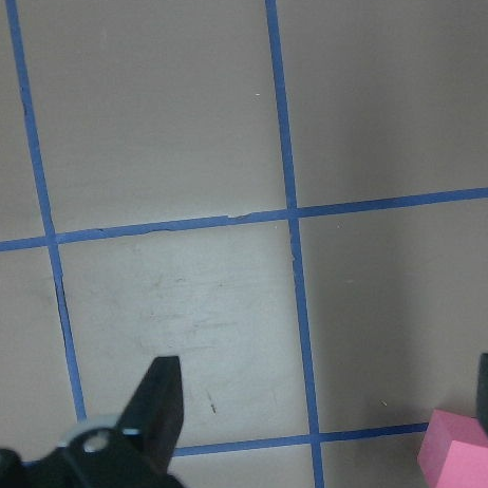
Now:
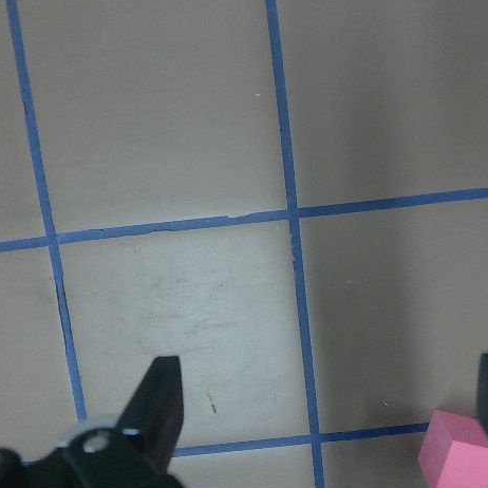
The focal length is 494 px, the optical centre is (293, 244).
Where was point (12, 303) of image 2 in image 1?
[11, 303]
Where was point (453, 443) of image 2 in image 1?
[453, 442]
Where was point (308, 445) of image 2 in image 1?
[308, 445]
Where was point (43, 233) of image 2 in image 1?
[42, 233]
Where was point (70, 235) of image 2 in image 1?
[69, 234]
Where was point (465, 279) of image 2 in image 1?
[464, 279]
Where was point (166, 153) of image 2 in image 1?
[165, 153]
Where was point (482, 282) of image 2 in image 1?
[481, 282]
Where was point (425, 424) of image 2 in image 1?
[424, 423]
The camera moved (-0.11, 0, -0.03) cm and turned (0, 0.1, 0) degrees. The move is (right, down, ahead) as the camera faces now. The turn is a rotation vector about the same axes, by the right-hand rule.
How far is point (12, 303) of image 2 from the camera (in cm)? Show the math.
Same point in image 1: (11, 303)
Lens distortion: small
With the camera's turn undone = (11, 303) rotated by (0, -0.1, 0) degrees = (10, 303)
Shift in x = 10 - 12 = -2 px, too small to triangulate
Depth: about 49.5 cm
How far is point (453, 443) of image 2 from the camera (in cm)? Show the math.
Same point in image 1: (453, 442)
Lens distortion: small
With the camera's turn undone = (453, 442) rotated by (0, -0.1, 0) degrees = (452, 442)
Shift in x = 452 - 453 = -1 px, too small to triangulate
Depth: about 45.6 cm
